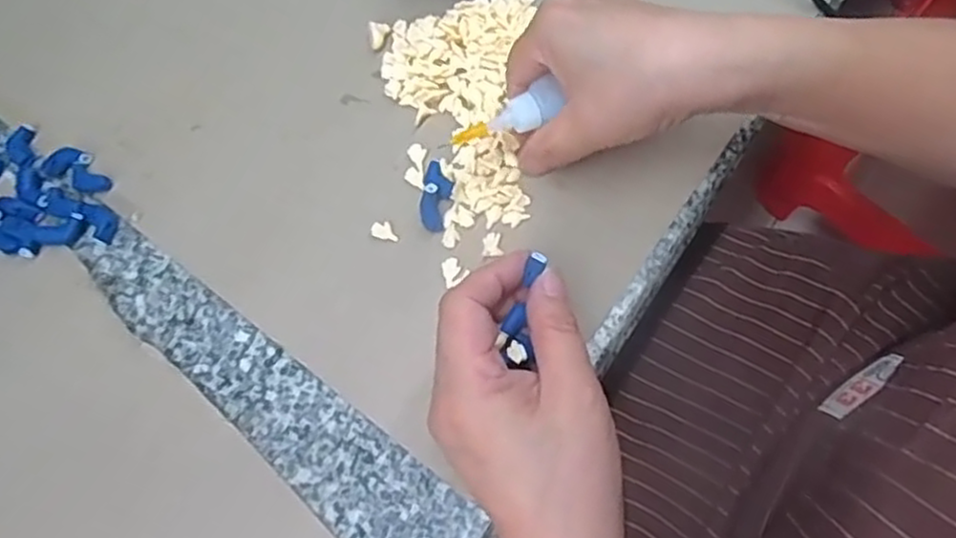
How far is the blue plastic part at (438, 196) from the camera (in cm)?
35.0
